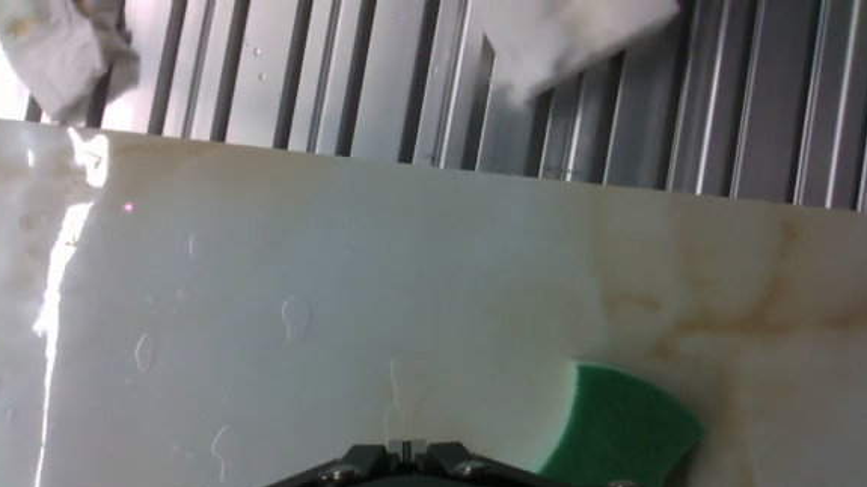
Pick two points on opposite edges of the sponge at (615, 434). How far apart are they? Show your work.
Physical size ≈ 6.6 cm
Endpoints: (567, 418), (680, 456)
Size in pixels = √((680 - 567)² + (456 - 418)²) = 119 px
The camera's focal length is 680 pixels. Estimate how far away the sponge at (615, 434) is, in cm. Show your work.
Distance from the camera = focal length · physical size / size in pixels = 680 · 6.6 / 119 = 37.7 cm
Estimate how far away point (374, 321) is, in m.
0.421
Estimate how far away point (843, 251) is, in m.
0.419
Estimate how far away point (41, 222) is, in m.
0.428
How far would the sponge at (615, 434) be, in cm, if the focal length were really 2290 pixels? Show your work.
Distance from the camera = focal length · physical size / size in pixels = 2290 · 6.6 / 119 = 127.0 cm
